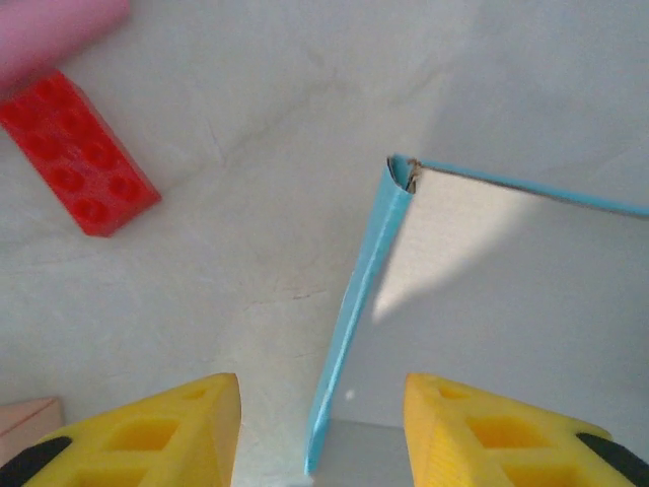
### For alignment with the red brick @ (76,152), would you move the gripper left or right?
left

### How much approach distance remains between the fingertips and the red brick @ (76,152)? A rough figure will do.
approximately 9 centimetres

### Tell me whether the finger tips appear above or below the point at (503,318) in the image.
below

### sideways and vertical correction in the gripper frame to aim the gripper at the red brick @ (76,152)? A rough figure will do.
10 centimetres to the left, 4 centimetres up

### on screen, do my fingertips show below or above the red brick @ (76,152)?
below

